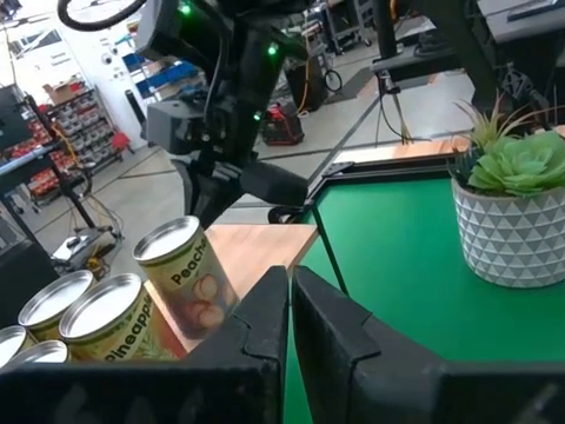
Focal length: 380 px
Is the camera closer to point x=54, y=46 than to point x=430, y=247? No.
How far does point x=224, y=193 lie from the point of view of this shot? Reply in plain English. I'd say 35.4 centimeters.
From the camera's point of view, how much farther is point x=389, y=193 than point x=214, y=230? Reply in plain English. About 22.2 centimeters further away.
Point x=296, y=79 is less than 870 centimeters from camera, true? Yes.
